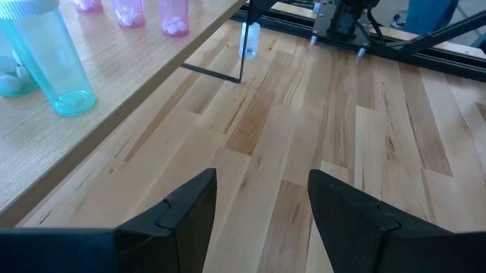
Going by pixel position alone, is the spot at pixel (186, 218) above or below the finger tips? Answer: below
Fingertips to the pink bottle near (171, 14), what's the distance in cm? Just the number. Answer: 16.4
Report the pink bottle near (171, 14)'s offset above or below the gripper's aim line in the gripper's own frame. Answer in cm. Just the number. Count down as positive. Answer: -8.3
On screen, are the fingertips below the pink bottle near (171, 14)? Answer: yes
